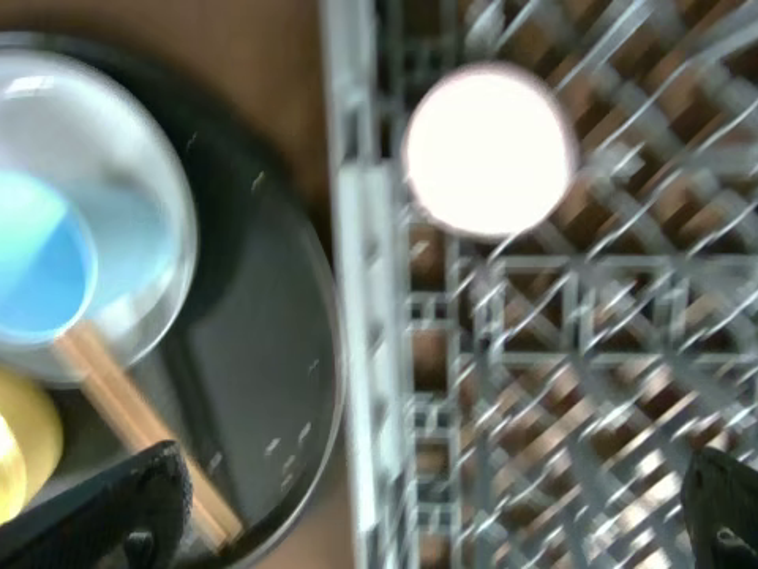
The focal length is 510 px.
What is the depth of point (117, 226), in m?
0.25
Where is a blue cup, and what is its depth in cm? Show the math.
Location: (38, 255)
Endpoints: (32, 345), (57, 190)
Size in pixels = sqrt((57 - 32)**2 + (345 - 190)**2) = 157 px
Physical size ~ 7.4 cm
Depth = focal length * physical size / size in pixels = 510 * 7.4 / 157 = 24.0 cm
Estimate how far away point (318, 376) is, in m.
0.32
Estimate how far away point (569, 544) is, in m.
0.29
